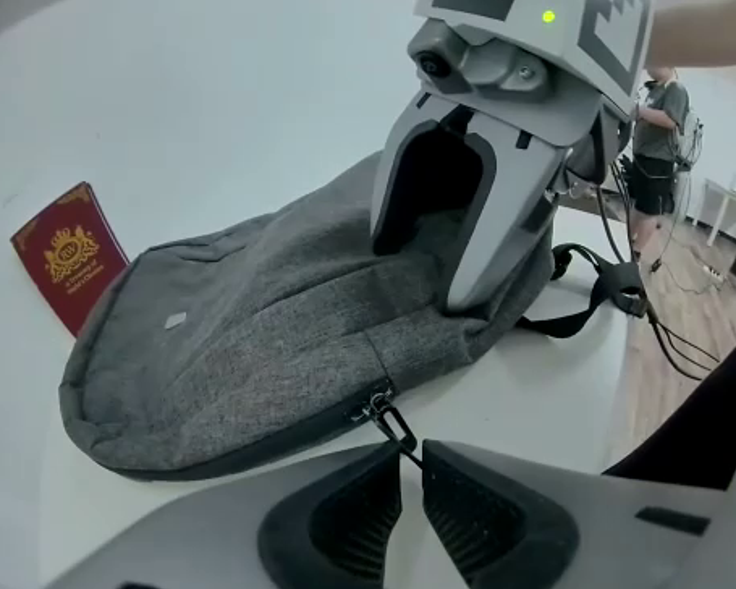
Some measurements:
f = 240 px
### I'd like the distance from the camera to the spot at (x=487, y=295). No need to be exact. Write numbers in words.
One hundred nineteen millimetres

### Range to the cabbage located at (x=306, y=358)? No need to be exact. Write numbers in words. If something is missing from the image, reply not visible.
not visible

